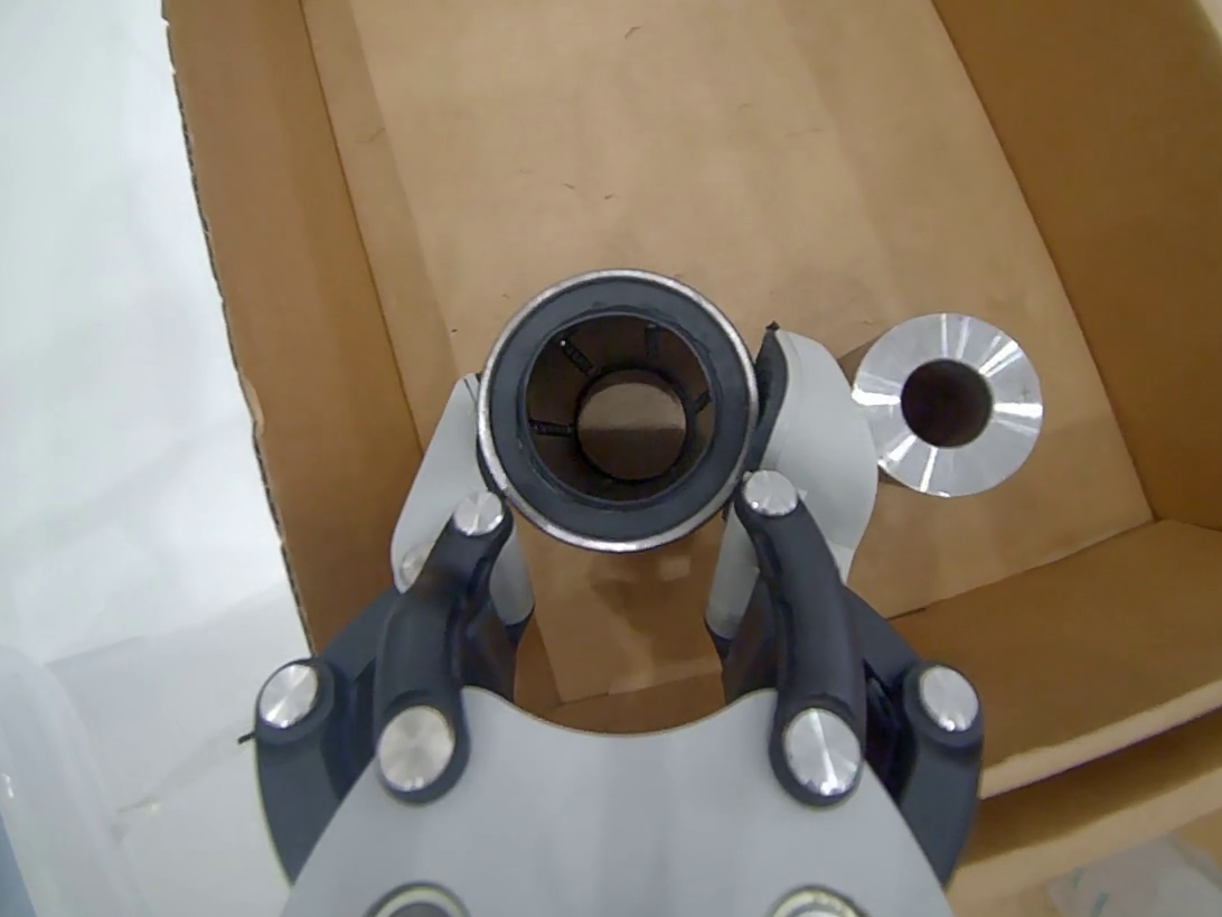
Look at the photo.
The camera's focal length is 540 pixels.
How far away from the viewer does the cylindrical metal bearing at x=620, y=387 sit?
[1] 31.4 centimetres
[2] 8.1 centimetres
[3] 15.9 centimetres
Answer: 3
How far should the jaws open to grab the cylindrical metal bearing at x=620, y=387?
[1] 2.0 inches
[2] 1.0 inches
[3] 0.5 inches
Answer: 1
